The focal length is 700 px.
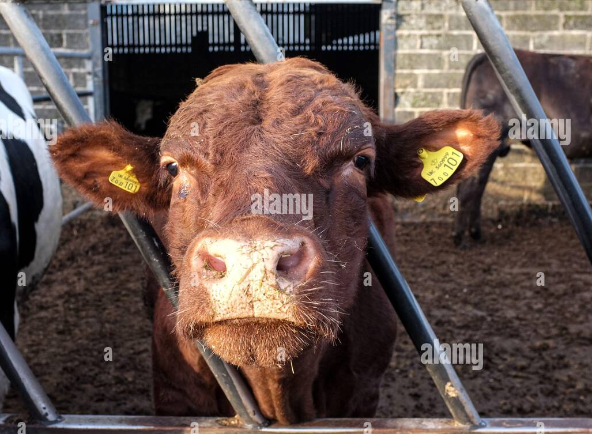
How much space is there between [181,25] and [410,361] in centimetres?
664

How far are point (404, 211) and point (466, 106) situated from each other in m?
1.28

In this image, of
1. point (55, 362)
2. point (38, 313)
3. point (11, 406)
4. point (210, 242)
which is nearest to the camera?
point (210, 242)

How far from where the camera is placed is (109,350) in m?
3.94

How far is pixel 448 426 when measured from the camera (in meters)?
1.81

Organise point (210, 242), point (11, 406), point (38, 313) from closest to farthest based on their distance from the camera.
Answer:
point (210, 242) → point (11, 406) → point (38, 313)

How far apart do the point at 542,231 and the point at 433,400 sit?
410cm

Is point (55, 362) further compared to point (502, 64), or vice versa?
point (55, 362)

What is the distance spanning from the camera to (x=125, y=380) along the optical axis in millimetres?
3781

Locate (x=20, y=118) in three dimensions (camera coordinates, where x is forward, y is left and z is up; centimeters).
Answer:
(354, 141, 50)

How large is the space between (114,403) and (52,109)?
5.04m

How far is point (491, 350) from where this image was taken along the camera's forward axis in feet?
13.9

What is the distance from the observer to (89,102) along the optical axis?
7453 millimetres

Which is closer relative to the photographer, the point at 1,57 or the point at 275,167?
the point at 275,167

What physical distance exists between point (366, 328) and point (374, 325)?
0.05m

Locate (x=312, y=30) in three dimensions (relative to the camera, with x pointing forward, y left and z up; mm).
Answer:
(9430, -216, 2508)

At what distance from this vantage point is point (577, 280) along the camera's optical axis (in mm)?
5561

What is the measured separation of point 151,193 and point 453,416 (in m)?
1.05

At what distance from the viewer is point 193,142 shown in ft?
5.68

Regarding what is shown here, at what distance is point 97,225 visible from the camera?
23.7ft

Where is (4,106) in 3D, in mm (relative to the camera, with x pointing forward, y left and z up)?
(3429, 1443, 546)

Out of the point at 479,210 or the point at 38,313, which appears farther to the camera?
the point at 479,210

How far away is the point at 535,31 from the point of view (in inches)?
294
